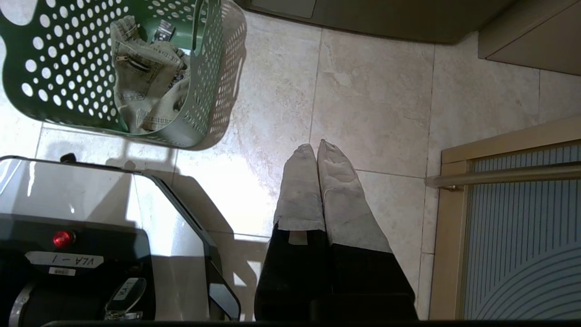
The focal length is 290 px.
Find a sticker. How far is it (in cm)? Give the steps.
Location: (43, 258)
Endpoints: (25, 256), (102, 262)
Span in pixels = √((102 - 25)² + (262 - 256)²) = 77 px
Actual span ≈ 11.9 cm
Distance = focal length · actual span / span in pixels = 290 · 11.9 / 77 = 44.8 cm
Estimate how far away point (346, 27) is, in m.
0.807
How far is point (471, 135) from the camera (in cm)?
84.1
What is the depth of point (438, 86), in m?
0.845
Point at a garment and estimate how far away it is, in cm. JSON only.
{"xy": [152, 65], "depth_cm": 70.5}
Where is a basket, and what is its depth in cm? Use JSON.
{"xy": [59, 71], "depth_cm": 54.1}
